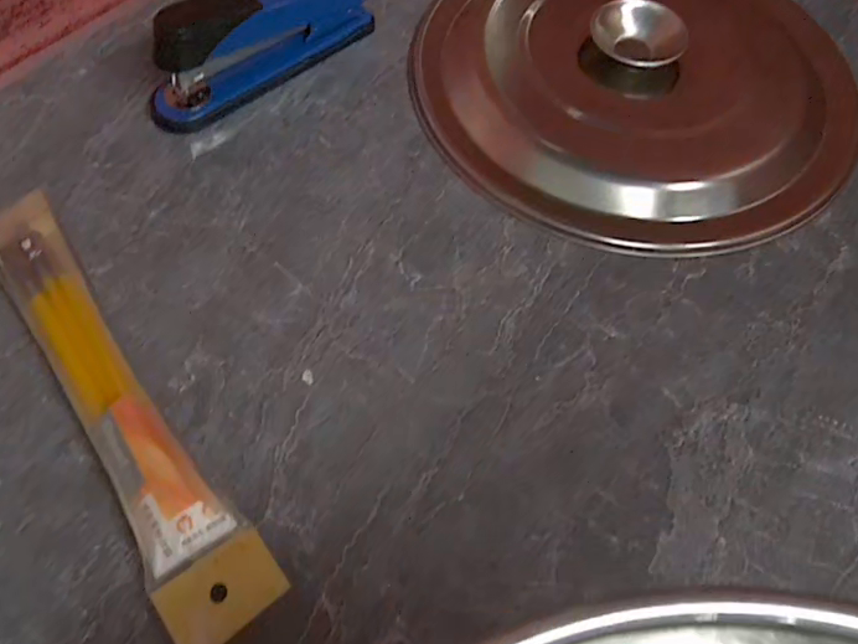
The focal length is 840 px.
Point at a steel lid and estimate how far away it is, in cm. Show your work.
Pixel: (632, 93)
Edge pixels: (415, 35), (857, 153)
Span in pixels = sqrt((857 - 415)^2 + (153 - 35)^2) = 457 px
Actual span: about 26.4 cm
Depth = focal length * actual span / span in pixels = 840 * 26.4 / 457 = 48.5 cm
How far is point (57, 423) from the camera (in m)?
0.399
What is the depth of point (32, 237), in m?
0.442
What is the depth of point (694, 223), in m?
0.449
